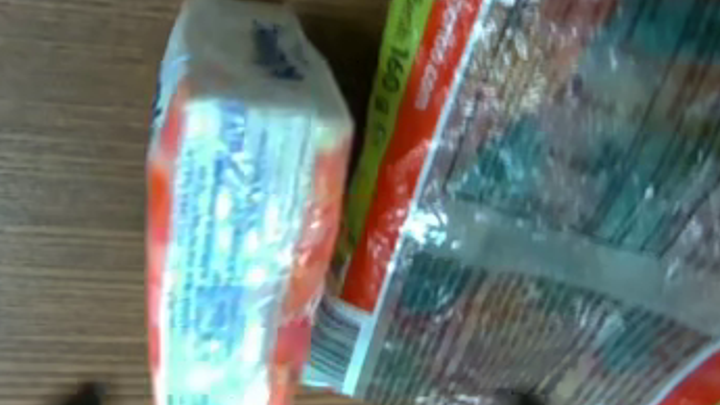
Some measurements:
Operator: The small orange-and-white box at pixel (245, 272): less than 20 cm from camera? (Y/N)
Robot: Y
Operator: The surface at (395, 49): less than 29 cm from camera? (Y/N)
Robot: Y
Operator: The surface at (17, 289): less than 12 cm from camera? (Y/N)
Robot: N
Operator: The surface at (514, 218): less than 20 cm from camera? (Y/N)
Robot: Y
